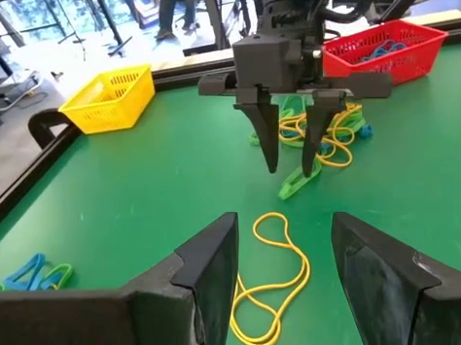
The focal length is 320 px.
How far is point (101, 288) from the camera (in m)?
0.286
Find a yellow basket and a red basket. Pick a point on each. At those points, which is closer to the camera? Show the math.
Yellow basket: at (104, 108), depth ≈ 48.8 cm
Red basket: at (407, 62), depth ≈ 43.0 cm
Depths: 43.0 < 48.8
Closer to the camera: red basket
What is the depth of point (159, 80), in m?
0.627
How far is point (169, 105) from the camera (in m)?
0.561
